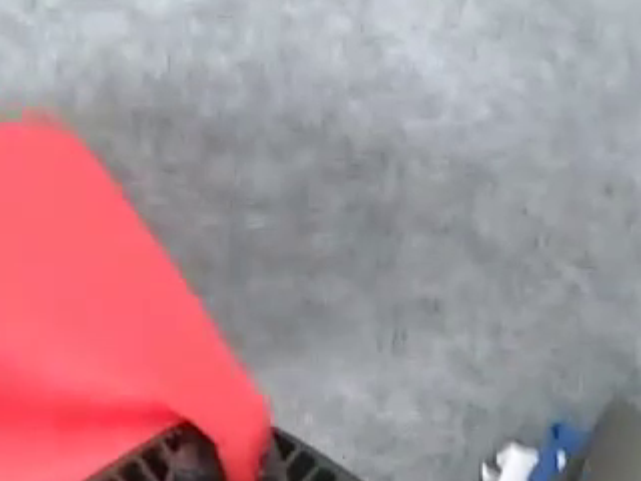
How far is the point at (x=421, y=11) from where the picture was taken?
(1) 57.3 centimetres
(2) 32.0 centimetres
2
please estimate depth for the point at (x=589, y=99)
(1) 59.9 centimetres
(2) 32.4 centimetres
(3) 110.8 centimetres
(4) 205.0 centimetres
2
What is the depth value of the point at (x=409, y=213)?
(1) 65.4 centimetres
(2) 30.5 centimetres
2
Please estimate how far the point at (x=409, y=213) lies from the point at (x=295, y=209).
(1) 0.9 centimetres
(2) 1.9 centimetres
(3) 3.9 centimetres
3
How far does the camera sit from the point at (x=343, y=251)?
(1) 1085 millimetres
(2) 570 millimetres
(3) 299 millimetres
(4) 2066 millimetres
3
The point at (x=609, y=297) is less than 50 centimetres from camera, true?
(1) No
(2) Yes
2
